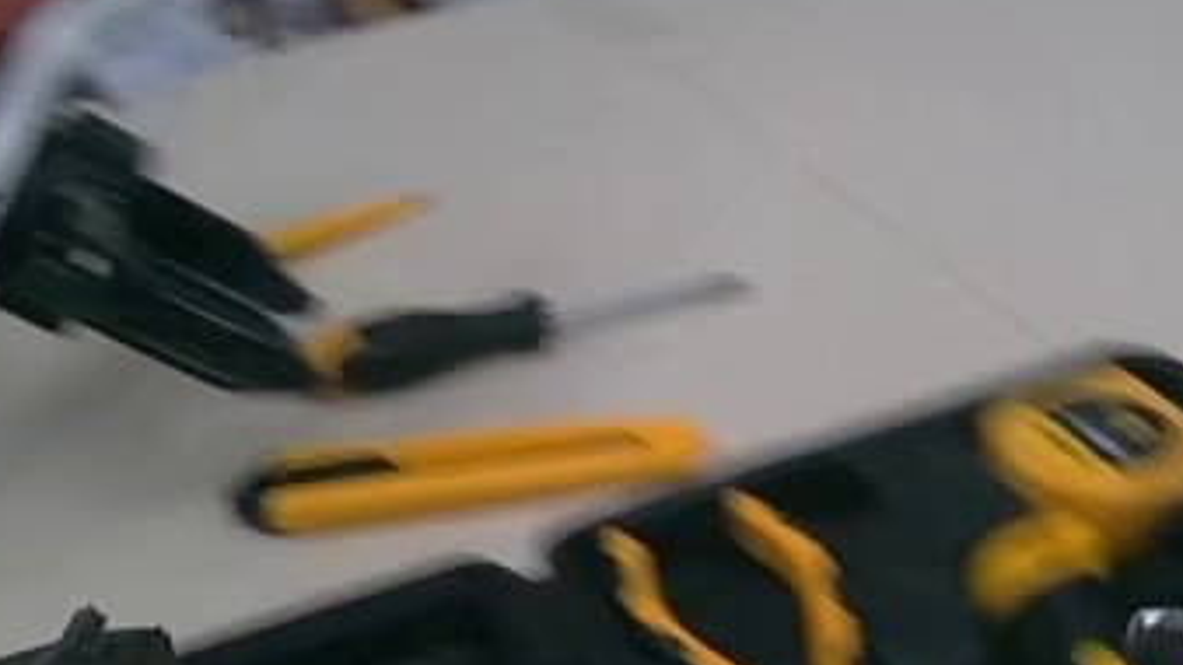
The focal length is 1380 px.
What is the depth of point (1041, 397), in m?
0.36
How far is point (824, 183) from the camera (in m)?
0.54
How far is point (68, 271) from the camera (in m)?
0.40
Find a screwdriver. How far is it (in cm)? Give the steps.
Location: (376, 355)
Endpoints: (318, 370), (705, 273)
Span in the image = √((705 - 318)² + (370 - 273)²) = 399 px
Actual span ≈ 14.5 cm
Distance from the camera = focal length × actual span / span in the image = 1380 × 14.5 / 399 = 50.2 cm
